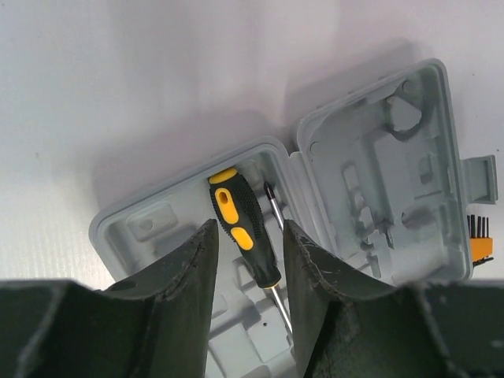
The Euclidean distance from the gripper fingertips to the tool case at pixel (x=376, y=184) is 124mm.
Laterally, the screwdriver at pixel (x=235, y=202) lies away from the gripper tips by 9mm to the left.
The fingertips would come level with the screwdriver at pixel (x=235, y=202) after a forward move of 27mm.
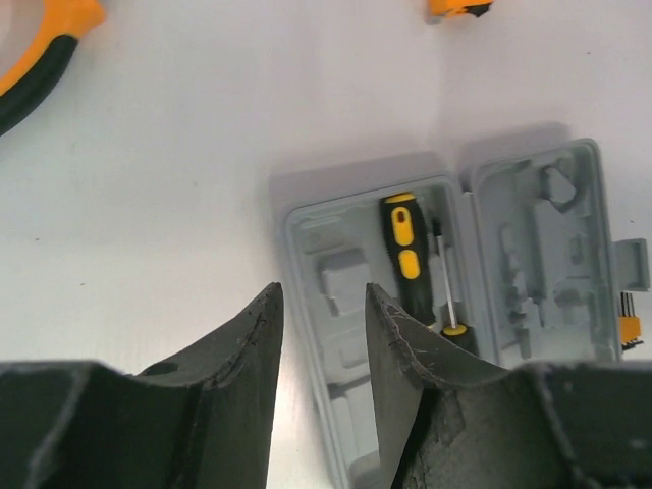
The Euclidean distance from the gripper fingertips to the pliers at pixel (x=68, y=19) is 166mm.
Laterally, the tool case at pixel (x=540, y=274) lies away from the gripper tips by 154mm to the right.
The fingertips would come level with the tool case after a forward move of 82mm.
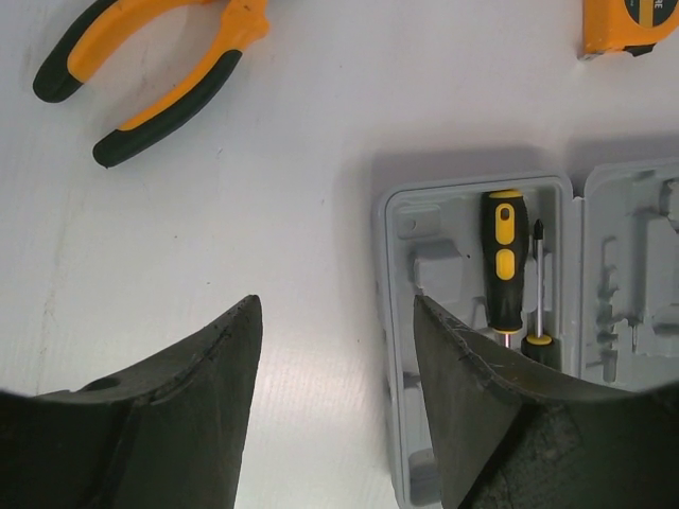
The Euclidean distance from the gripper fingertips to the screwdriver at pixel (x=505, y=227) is 127mm.
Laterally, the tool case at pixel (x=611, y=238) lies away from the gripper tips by 181mm to the right.
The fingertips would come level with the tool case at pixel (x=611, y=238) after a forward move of 100mm.
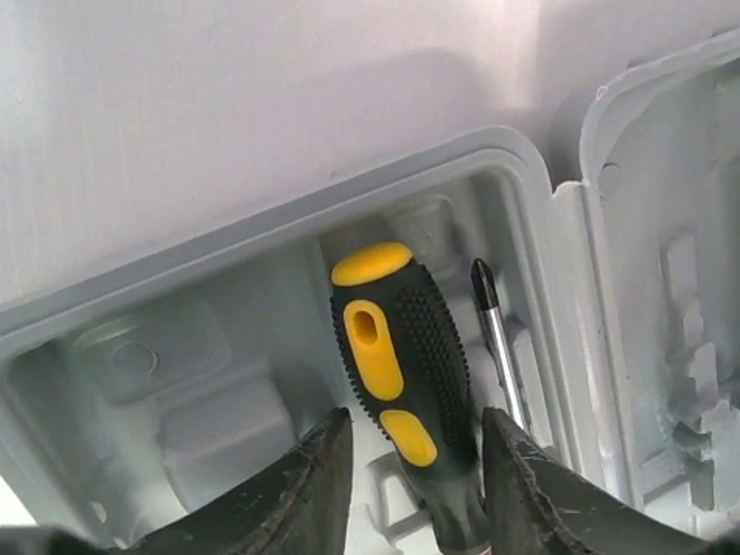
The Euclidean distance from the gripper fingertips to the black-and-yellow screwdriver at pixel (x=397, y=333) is 33mm.
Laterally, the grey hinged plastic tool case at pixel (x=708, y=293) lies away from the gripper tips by 87mm to the right.
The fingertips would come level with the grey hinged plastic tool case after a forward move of 45mm.
